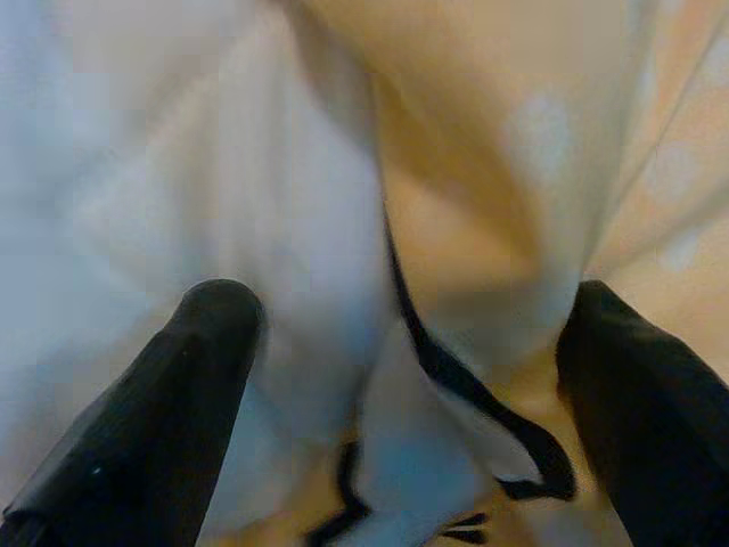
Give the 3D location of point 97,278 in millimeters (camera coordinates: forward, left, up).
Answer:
(96, 56, -1)

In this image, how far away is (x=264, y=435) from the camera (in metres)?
0.107

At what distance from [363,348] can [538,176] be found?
51 mm

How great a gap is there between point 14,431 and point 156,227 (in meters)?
0.052

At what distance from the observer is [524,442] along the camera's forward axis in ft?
0.288

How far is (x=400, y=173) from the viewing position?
0.081 m

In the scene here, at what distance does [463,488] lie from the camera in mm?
101

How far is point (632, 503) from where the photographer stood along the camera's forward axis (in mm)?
70

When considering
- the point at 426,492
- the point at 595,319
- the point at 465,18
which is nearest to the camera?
the point at 465,18

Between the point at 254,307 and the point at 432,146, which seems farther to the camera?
the point at 254,307

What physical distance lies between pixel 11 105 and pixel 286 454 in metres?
0.091

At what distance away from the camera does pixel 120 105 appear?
0.281 feet

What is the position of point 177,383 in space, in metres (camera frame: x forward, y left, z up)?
(0.068, 0.028, -0.016)

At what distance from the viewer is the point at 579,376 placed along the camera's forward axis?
8.3cm

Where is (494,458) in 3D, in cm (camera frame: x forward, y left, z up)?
(9.4, -2.6, -3.7)

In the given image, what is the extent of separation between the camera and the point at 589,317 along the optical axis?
3.13 inches

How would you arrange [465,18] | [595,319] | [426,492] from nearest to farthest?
[465,18] < [595,319] < [426,492]

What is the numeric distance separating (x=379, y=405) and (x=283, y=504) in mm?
40

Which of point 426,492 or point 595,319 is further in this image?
point 426,492

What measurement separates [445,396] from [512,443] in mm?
15

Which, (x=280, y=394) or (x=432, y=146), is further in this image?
(x=280, y=394)

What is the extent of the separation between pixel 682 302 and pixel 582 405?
0.035 meters

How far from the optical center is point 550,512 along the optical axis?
0.092 meters
